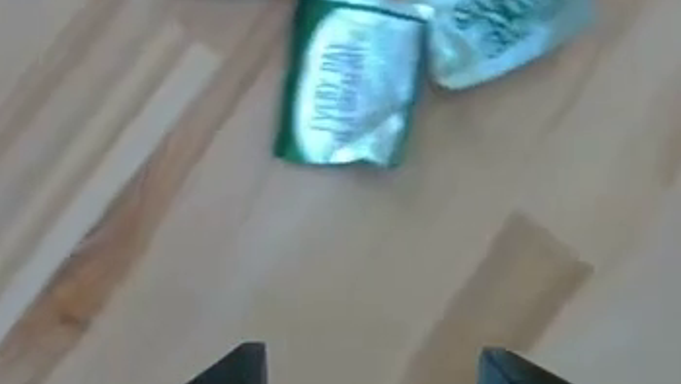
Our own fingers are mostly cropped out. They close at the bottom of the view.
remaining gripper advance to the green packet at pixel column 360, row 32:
3.8 inches
